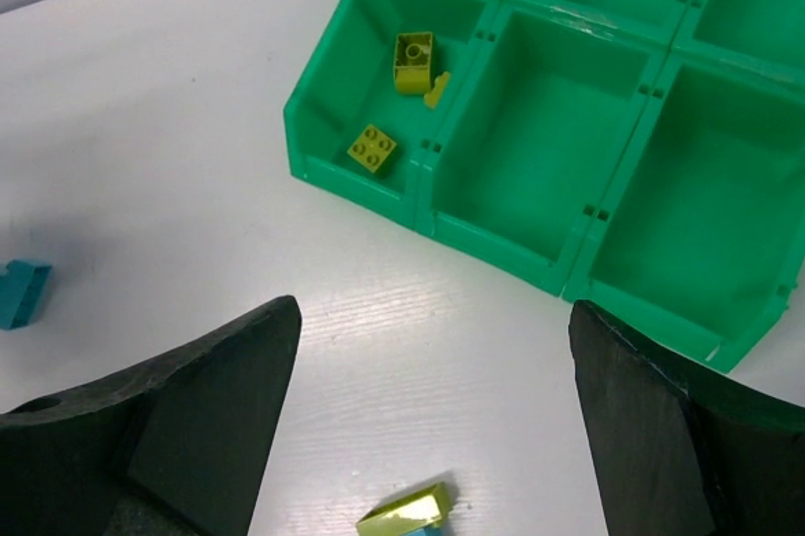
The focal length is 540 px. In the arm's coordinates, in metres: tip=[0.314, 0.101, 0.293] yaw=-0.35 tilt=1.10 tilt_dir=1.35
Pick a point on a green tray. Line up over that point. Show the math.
Green tray: at (637, 136)
Where the gripper would land: (535, 341)
Error right in the picture ≈ 0.077 m
Error up in the picture ≈ 0.127 m
Picture right, in the arm's axes = (cos(yaw), sin(yaw)) = (cos(-0.35), sin(-0.35)) = (0.939, -0.343)
Picture up, in the arm's axes = (-sin(yaw), cos(yaw)) = (0.343, 0.939)
Move = error right × picture right + error up × picture up = 0.077 × (0.939, -0.343) + 0.127 × (0.343, 0.939) = (0.116, 0.093) m
Goal = tip + move = (0.314, 0.101) + (0.116, 0.093) = (0.430, 0.194) m
Length of the move = √(0.116² + 0.093²) = 0.149 m
Lined up before the move (within 0.02 m)? 0.149 ≥ 0.02, so no
